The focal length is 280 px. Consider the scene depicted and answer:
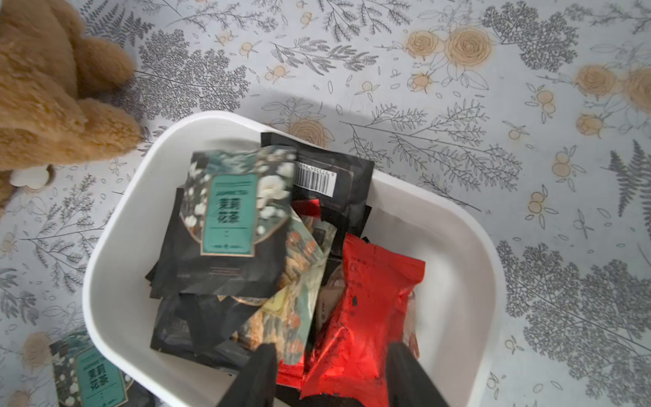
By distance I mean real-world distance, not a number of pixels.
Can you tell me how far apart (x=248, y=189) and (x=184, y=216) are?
46mm

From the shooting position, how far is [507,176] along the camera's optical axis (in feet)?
0.722

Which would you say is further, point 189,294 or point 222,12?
point 222,12

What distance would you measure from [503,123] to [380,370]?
8.11 inches

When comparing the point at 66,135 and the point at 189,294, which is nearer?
the point at 189,294

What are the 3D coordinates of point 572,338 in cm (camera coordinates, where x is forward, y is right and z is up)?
(19.1, 17.3, -8.8)

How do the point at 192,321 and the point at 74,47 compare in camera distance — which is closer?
the point at 192,321

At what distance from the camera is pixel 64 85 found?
22.7 centimetres

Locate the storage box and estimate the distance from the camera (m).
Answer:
(120, 253), 0.198 m

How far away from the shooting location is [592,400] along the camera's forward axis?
0.598ft

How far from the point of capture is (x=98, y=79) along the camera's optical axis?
275 mm

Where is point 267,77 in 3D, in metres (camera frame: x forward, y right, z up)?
(0.274, -0.058, 0.117)

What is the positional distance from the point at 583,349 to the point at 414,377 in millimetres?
196

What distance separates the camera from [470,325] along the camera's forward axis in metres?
0.162

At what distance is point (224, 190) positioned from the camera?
0.172 m

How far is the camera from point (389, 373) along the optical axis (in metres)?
0.095

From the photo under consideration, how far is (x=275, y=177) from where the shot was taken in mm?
171

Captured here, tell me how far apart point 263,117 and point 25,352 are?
0.285 metres
